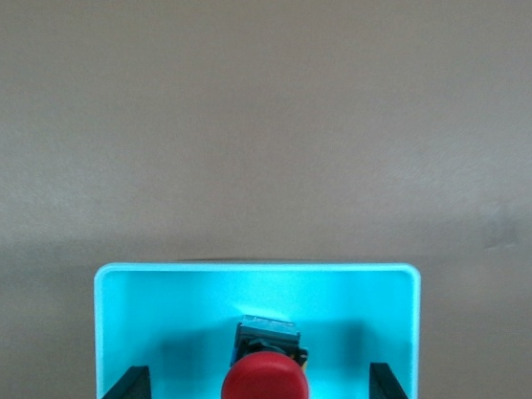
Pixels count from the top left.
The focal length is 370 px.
What's the distance from my viewpoint to the cyan bin at (121, 316) (inches)? Answer in a sentence.
Measured from the camera, the cyan bin at (121, 316) is 7.0 inches away.

How far should the fingers shift up or down, in the wrist frame, to be in line with the cyan bin at (121, 316) (inches)? Answer in a sentence.
According to the wrist camera, the cyan bin at (121, 316) sits relative to the claw's center line at 0.8 inches up.

how far away is the red button at (264, 395) from the camera in this shot
Measure in inches. Answer in a sentence.
The red button at (264, 395) lies at roughly 6.2 inches from the camera.

